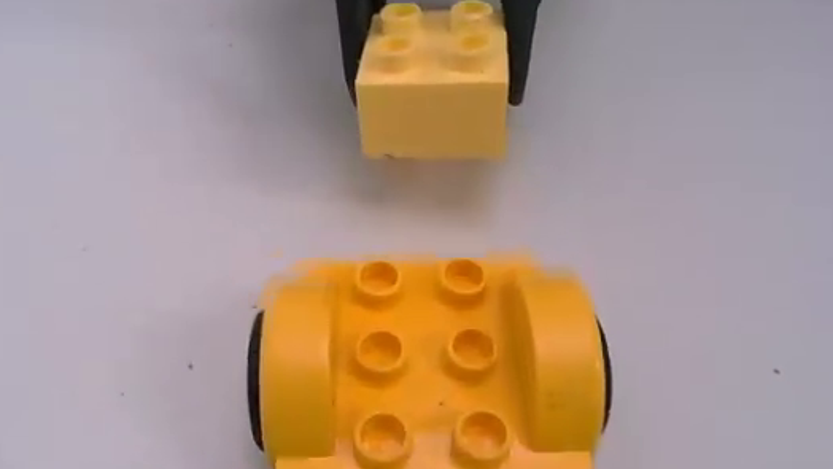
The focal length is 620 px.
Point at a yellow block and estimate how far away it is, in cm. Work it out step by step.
Pixel: (431, 78)
Endpoints: (356, 79), (507, 79)
Apparent span = 507 - 356 = 151 px
Physical span ~ 3.2 cm
Depth = focal length * physical span / apparent span = 620 * 3.2 / 151 = 13.1 cm
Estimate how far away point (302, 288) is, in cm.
10.9
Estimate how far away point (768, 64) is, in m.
0.198
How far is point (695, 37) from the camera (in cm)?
20.7
